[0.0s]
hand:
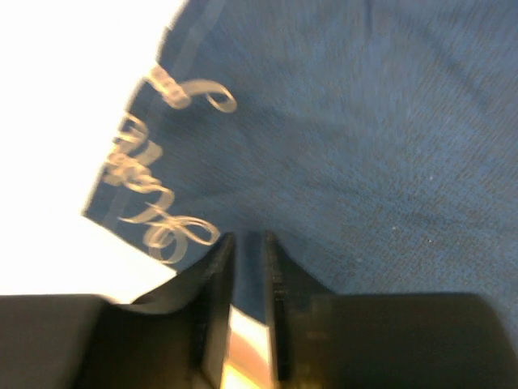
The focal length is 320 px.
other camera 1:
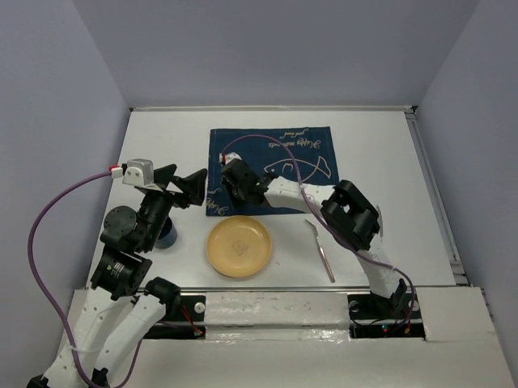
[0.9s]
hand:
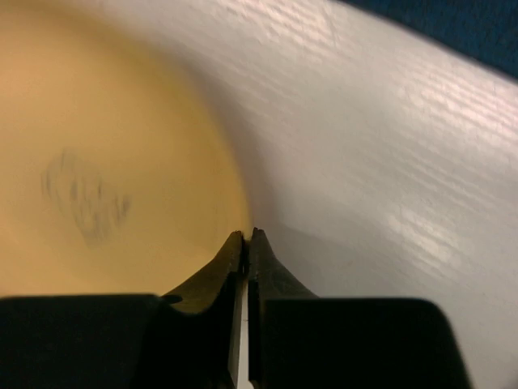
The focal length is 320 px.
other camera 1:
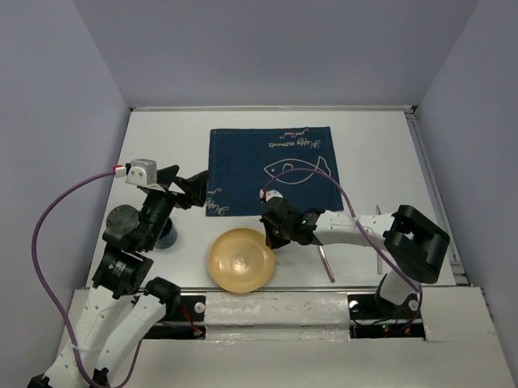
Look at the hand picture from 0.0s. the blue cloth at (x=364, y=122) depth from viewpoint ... 6.0 inches
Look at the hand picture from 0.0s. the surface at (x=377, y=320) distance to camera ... 1.3 inches
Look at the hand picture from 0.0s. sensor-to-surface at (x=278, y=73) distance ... 6.1 inches
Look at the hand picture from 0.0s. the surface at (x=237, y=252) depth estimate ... 6.8 inches
